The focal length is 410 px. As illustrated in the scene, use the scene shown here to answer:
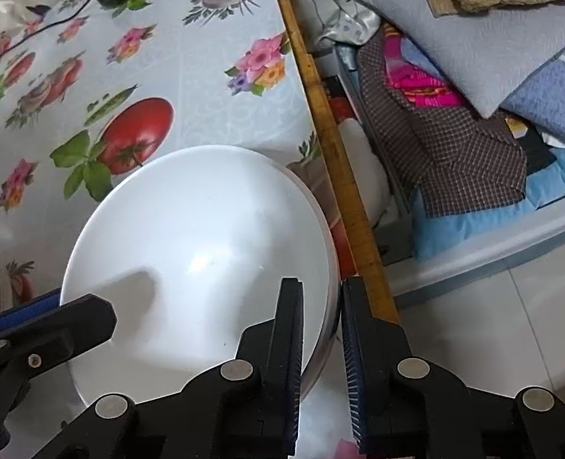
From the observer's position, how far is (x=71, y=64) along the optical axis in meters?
0.375

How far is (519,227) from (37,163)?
1.774 feet

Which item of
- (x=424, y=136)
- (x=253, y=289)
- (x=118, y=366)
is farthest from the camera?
(x=424, y=136)

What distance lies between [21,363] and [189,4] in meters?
0.344

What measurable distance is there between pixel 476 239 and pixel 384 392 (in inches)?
17.63

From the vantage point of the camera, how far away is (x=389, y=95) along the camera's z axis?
1.693 feet

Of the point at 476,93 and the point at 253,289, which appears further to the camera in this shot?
the point at 476,93

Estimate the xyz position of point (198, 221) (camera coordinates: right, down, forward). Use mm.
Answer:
(-36, -3, 172)

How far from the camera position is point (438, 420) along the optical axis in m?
0.066

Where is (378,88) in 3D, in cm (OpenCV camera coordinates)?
(13.3, -19.5, 52.7)

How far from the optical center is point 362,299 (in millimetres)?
109

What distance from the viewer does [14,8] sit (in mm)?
481

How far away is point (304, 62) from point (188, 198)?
0.121 m

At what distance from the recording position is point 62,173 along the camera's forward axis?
0.286 meters

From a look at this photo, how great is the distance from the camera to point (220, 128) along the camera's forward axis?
0.790 ft

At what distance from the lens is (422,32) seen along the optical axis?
17.31 inches

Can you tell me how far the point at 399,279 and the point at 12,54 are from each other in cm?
67.7

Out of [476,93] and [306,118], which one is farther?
[476,93]

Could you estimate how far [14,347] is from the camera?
112 millimetres

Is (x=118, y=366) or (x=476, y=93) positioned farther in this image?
(x=476, y=93)

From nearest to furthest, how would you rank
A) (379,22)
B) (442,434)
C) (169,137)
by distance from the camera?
1. (442,434)
2. (169,137)
3. (379,22)

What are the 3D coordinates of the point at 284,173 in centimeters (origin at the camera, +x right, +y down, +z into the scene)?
(0.1, -1.9, 13.4)

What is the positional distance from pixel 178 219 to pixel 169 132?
0.359 ft
